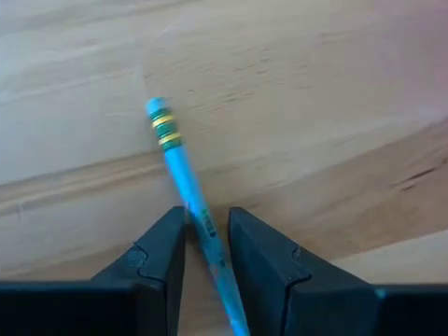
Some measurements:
Query: In the end effector's frame, where vertically is the gold ferrule at [169, 138] compared with the gripper's line of pointing (centimetres)? Answer in JSON. Count up as positive.
Result: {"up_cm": 3.0}
Query: In which lateral direction, left or right, does the gold ferrule at [169, 138] sit relative to the gripper? Answer in JSON.
Result: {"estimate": "left"}
Query: How far ahead of your fingertips is the gold ferrule at [169, 138], counting only the way the gripper faces (centimetres)? Answer in JSON.
Result: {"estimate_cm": 0.5}
